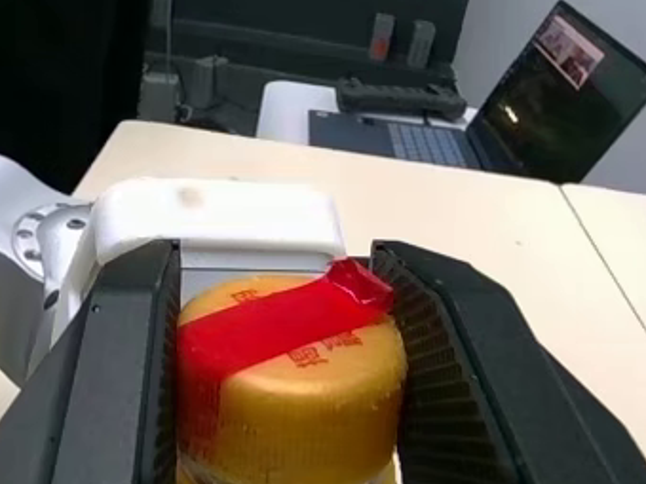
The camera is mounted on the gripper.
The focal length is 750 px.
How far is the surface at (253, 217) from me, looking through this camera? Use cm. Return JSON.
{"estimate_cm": 14.0}

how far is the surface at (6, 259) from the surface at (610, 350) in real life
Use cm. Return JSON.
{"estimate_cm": 39.3}

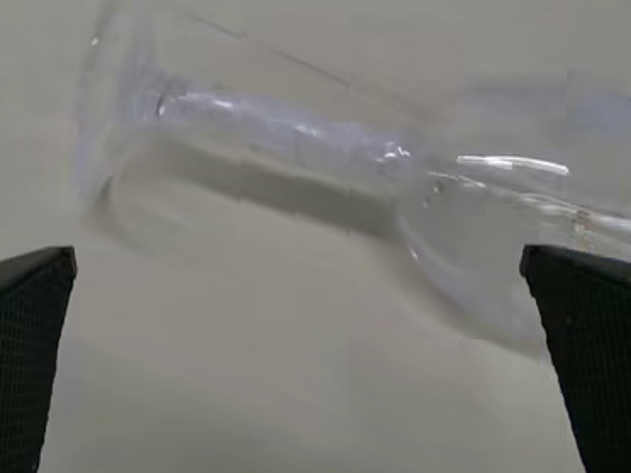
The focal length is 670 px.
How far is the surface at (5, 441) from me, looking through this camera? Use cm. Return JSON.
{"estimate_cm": 7.1}

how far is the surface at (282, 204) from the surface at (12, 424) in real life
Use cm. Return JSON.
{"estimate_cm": 13.4}

